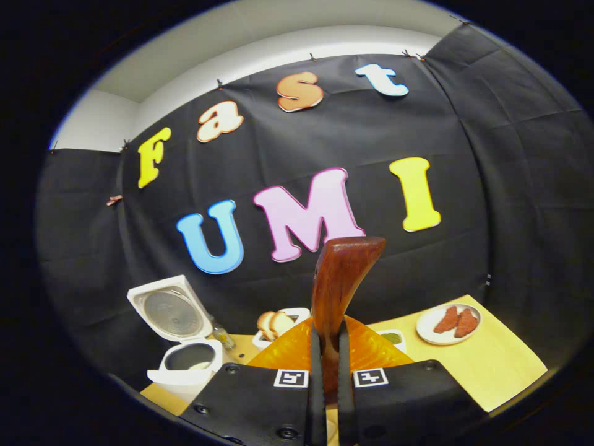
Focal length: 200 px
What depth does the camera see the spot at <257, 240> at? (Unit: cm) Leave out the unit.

77.2

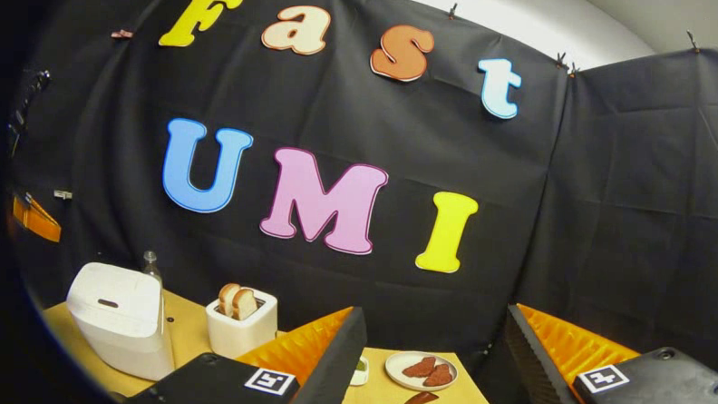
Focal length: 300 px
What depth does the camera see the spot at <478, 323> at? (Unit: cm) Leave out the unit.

95.4

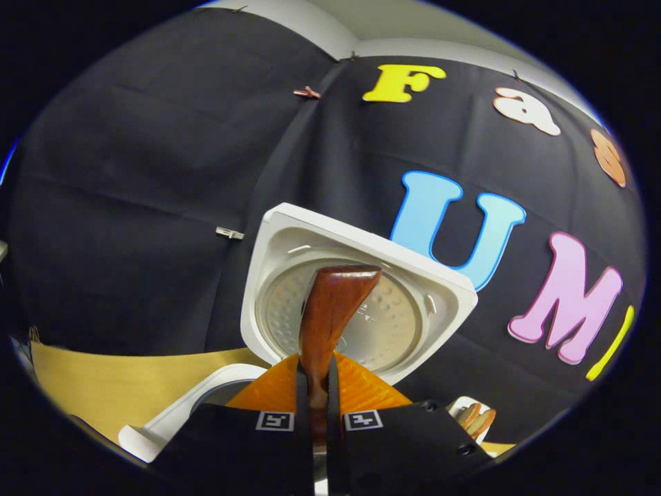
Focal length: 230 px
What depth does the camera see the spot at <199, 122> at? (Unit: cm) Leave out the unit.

51.1

